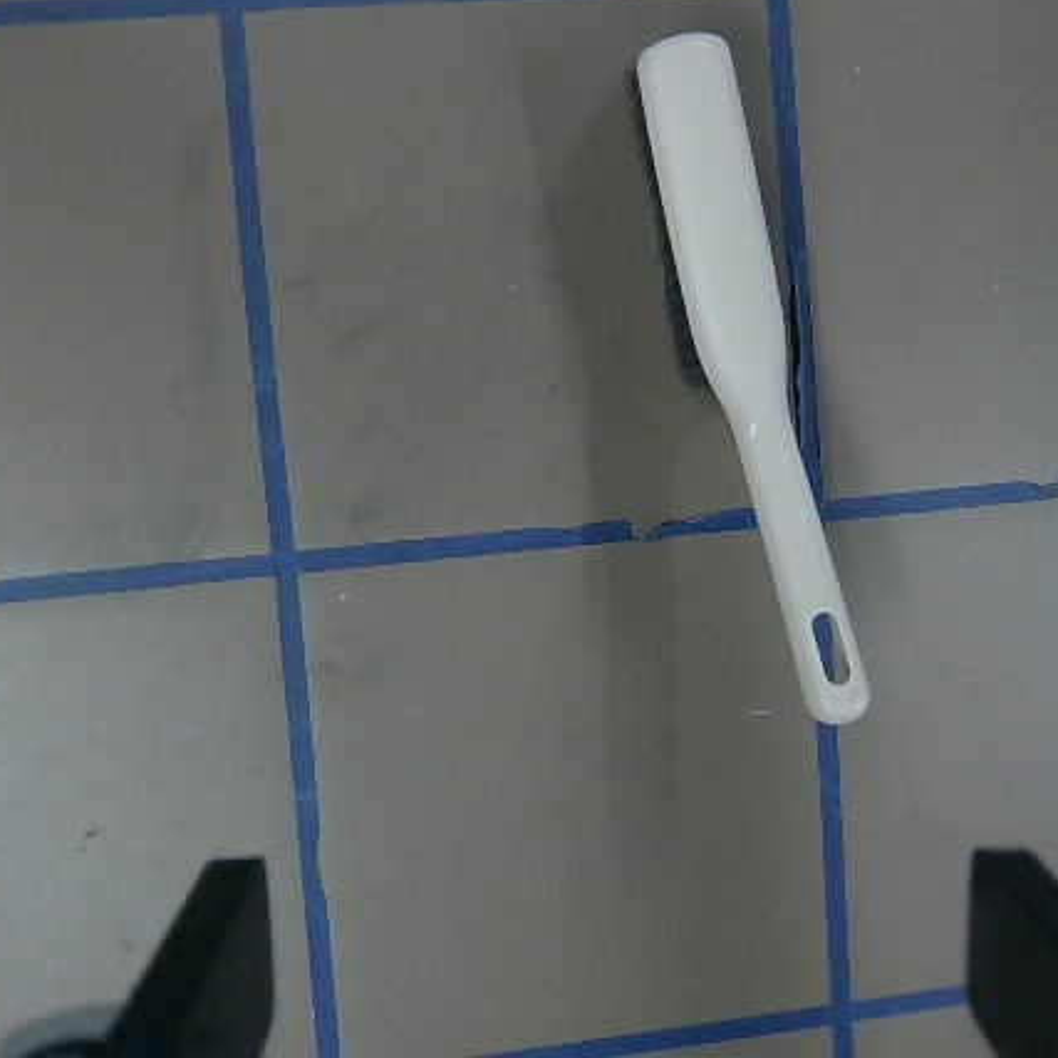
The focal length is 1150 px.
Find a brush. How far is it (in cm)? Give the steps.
Pixel: (697, 127)
Edges: (675, 38), (822, 719)
Size in the image = sqrt((822 - 675)**2 + (719 - 38)**2) = 697 px
Physical size ~ 27.2 cm
Distance = focal length * physical size / size in the image = 1150 * 27.2 / 697 = 44.9 cm
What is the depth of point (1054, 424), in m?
0.533
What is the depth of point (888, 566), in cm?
52.9
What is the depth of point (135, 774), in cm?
49.5
